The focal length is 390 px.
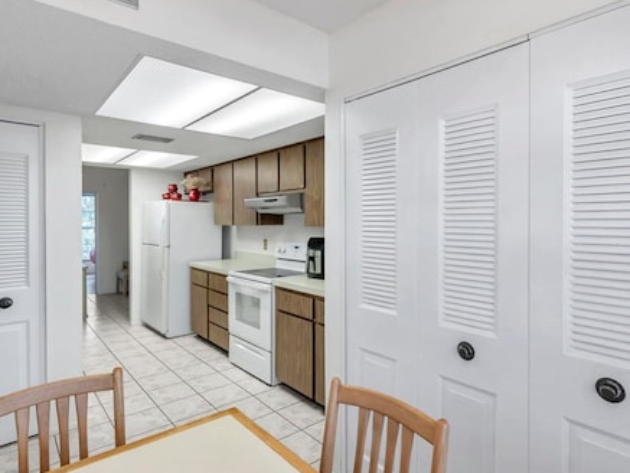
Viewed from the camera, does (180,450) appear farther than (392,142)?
No

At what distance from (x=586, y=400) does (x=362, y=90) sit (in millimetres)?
1498

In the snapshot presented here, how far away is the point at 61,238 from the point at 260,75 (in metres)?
1.73

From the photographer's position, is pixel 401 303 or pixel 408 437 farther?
pixel 401 303

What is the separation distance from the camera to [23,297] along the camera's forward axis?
2432mm

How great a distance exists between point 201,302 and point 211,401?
5.25 feet

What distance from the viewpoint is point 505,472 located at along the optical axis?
1422 millimetres

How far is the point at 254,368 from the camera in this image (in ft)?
11.5

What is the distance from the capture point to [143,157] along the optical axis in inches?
174

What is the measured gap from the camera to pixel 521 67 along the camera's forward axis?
4.25 ft

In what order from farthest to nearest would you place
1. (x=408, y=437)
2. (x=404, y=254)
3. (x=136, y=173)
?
(x=136, y=173), (x=404, y=254), (x=408, y=437)

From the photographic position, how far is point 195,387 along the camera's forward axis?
3308mm

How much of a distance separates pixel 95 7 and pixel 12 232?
67.8 inches

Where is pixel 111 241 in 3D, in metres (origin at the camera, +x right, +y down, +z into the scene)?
(-3.91, 0.07, 7.54)

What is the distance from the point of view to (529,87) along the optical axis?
50.3 inches

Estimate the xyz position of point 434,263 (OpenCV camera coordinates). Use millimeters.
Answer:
(490, 105, 1594)

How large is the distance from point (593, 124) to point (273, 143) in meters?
2.63

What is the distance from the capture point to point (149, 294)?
16.3 feet

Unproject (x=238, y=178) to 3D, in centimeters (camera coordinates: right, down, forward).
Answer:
(-84, -66, 427)

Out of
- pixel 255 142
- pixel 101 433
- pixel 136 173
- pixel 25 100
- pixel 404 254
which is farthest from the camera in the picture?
pixel 136 173

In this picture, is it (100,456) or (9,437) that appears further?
(9,437)

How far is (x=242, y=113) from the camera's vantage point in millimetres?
2698

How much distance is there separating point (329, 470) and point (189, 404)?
2161 millimetres
